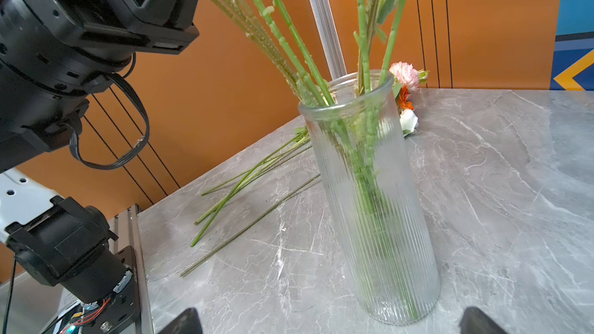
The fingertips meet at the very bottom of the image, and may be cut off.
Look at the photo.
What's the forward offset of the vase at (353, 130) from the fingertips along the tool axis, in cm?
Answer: 9.7
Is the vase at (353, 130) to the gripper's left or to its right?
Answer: right
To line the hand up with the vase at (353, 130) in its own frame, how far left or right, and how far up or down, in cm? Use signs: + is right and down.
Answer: (1.7, -3.4)
